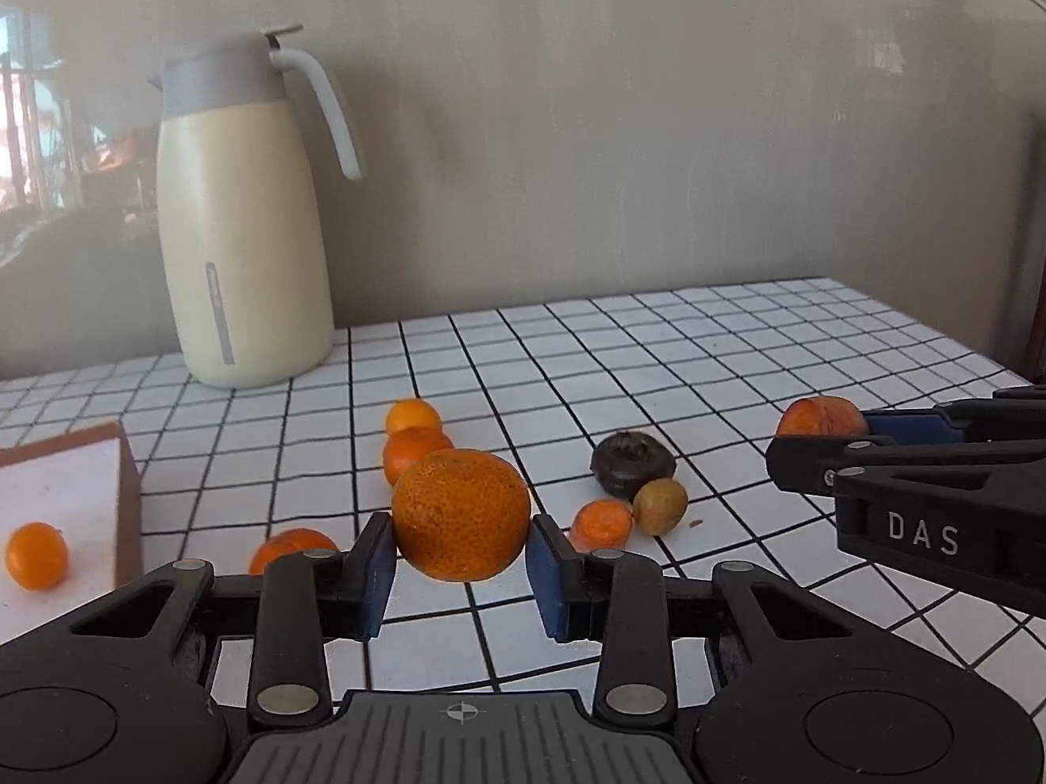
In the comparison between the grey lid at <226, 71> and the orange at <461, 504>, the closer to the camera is the orange.
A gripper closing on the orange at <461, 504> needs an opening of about 3 centimeters.
